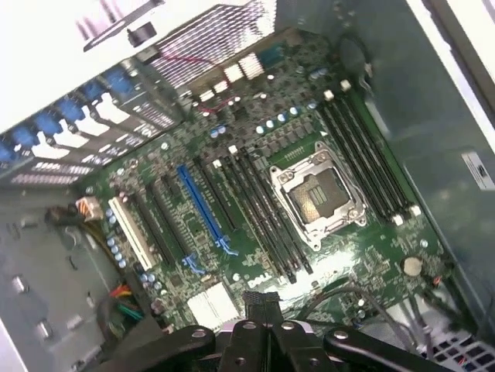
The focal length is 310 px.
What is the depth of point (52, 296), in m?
0.246
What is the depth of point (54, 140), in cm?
23.6
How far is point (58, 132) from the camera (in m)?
0.232
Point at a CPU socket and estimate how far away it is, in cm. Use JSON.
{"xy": [320, 198], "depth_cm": 32.9}
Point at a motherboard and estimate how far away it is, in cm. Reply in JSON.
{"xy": [277, 191], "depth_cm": 33.2}
